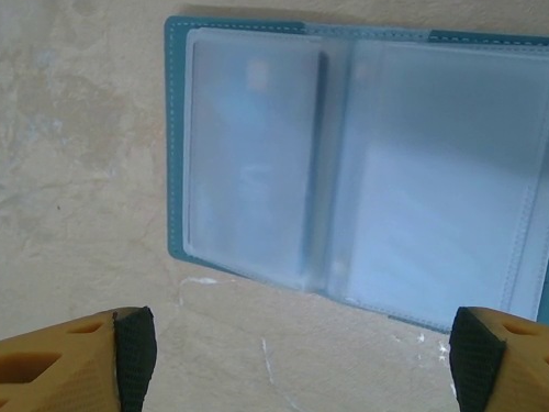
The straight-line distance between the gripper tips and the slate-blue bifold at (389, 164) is 72 mm.
